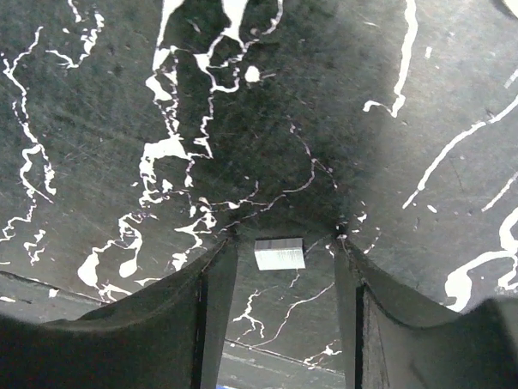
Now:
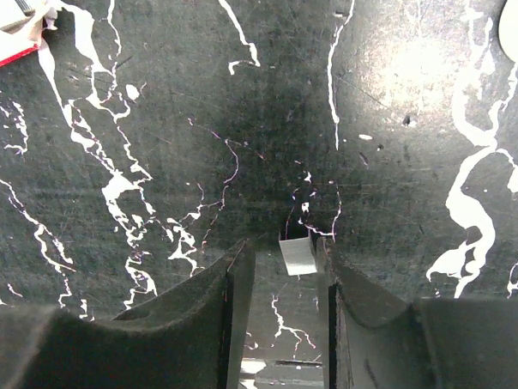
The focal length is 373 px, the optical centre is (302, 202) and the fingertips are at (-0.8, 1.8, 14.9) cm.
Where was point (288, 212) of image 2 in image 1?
[323, 236]
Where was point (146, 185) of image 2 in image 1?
[200, 161]
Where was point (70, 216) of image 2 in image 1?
[86, 152]
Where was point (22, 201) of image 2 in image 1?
[31, 113]
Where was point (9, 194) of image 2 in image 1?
[17, 99]
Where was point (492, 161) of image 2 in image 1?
[503, 261]
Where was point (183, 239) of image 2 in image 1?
[203, 219]
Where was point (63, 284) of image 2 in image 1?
[25, 209]
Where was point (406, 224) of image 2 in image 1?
[409, 278]
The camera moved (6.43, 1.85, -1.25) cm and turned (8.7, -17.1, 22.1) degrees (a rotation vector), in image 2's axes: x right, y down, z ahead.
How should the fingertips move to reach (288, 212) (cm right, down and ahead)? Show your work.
Same point in image 1: (323, 236)
Lens distortion: small
Without the rotation = (323, 236) rotated by (-8.7, 17.1, -22.1) degrees = (464, 264)
Disparity in x = 464 - 288 = 176 px
Pixels from centre = 464 - 302 = 162 px
Depth = (focal length · move right - pixels from centre · move ahead) / disparity = (373 · 6.43 - 162 · (-1.25)) / 176 = (2398.39 - (-202.5)) / 176 = 2600.89 / 176 = 14.8 cm
Right of the camera = (x - centre x) · depth / focal length = (288 - 302) · 14.8 / 373 = -0.6 cm
Down from the camera = (y - centre y) · depth / focal length = (212 - 202) · 14.8 / 373 = 0.4 cm
Offset = (right, down, depth) - fingertips = (-0.6, 0.4, 14.8) - (-0.8, 1.8, 14.9) = (0.2, -1.4, -0.1) cm
Between the fingers? maybe
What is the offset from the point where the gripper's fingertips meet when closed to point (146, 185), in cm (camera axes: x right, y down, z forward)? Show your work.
Same point in image 1: (200, 161)
Lens distortion: small
Without the rotation = (200, 161) rotated by (-8.7, 17.1, -22.1) degrees = (314, 236)
Disparity in x = 314 - 146 = 168 px
Pixels from centre = 314 - 302 = 12 px
Depth = (focal length · move right - pixels from centre · move ahead) / disparity = (373 · 6.43 - 12 · (-1.25)) / 168 = (2398.39 - (-15)) / 168 = 2413.39 / 168 = 14.4 cm
Right of the camera = (x - centre x) · depth / focal length = (146 - 302) · 14.4 / 373 = -6.0 cm
Down from the camera = (y - centre y) · depth / focal length = (185 - 202) · 14.4 / 373 = -0.7 cm
Offset = (right, down, depth) - fingertips = (-6.0, -0.7, 14.4) - (-0.8, 1.8, 14.9) = (-5.2, -2.5, -0.5) cm
Between the fingers? no
